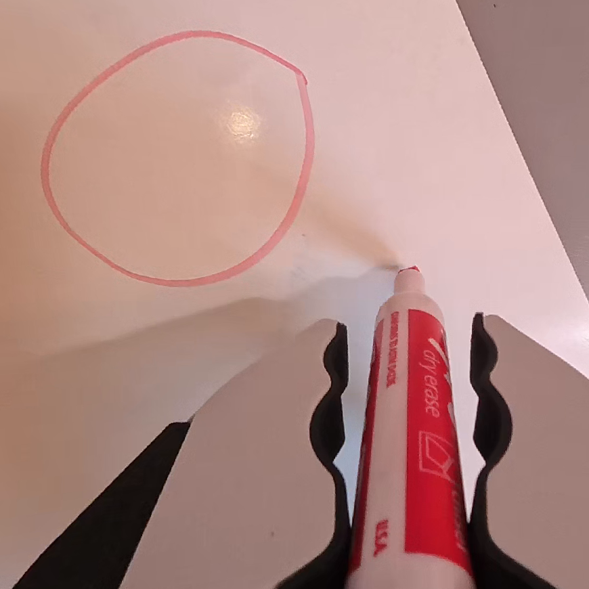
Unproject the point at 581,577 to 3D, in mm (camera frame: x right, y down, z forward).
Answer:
(35, 35, 58)

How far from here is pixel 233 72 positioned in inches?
6.50

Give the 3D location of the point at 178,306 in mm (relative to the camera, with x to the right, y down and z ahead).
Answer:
(-31, 5, 168)

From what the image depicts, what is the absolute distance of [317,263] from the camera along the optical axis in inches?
6.46

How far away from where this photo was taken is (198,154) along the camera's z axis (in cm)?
16.6

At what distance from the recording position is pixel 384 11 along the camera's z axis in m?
0.16

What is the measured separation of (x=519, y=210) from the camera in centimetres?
15.8

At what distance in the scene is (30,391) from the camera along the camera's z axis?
0.17 m

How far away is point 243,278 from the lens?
0.17 m

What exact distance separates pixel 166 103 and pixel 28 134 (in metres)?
0.04

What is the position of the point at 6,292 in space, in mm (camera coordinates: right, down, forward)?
(-76, 2, 173)

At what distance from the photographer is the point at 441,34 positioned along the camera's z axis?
15.9 cm

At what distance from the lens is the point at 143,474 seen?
87 millimetres
